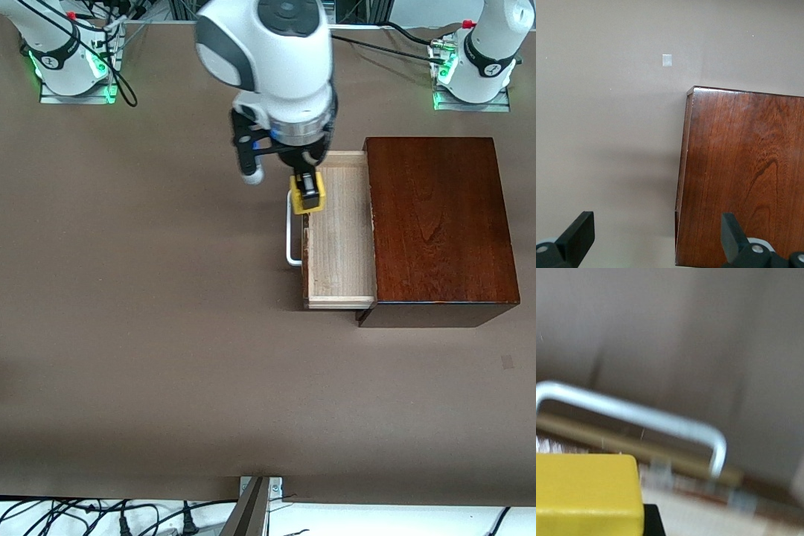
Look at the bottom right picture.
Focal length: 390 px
The surface at 599,480 is how far from the camera, in cm? Just the number.
14.9
What is the depth value of the surface at 620,526, in cm? Just the number.
13.3
How far would I have to move to get from the surface at 638,286 to the surface at 599,480 in a straight line, in cm? Just the number.
32.1
Camera distance of the surface at 556,433, in cm? Just the number.
29.5
What's the additional depth of the surface at 749,397 compared with the surface at 793,521, in cm? Just the number.
16.6
